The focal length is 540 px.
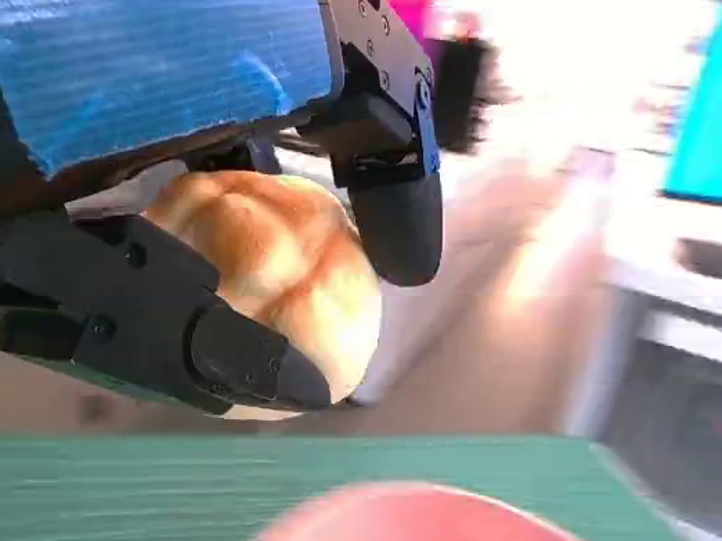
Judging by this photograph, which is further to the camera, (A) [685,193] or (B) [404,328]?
(B) [404,328]

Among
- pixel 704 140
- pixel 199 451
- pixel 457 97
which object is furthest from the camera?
pixel 457 97

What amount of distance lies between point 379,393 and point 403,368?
174 millimetres

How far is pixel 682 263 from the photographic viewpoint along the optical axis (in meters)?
0.90

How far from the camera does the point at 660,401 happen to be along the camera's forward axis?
3.675 ft

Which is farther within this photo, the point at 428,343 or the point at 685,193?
the point at 428,343

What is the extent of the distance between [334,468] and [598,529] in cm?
20.9

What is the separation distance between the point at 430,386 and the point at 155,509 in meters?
1.37

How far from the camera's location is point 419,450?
481mm

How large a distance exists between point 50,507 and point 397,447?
26.8 cm

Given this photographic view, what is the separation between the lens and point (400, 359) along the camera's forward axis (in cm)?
170.5

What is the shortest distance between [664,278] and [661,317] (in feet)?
0.26

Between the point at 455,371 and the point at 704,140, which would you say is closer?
the point at 704,140

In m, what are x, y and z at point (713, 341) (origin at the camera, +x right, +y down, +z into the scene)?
(0.562, 0.113, 0.881)

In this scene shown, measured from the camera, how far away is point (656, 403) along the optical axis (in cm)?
112.5

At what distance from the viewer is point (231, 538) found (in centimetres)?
35.9

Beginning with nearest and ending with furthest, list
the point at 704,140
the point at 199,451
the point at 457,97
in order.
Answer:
the point at 199,451
the point at 704,140
the point at 457,97

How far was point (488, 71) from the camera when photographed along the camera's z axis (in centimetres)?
164.3

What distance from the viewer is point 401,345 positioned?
170.0 cm

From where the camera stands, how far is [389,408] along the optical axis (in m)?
1.52

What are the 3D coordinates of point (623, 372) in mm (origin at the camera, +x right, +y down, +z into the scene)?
(539, 210, 1133)

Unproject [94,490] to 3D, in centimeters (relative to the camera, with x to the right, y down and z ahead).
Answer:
(-18.5, 15.3, 37.2)

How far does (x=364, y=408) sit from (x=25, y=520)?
1.20 metres
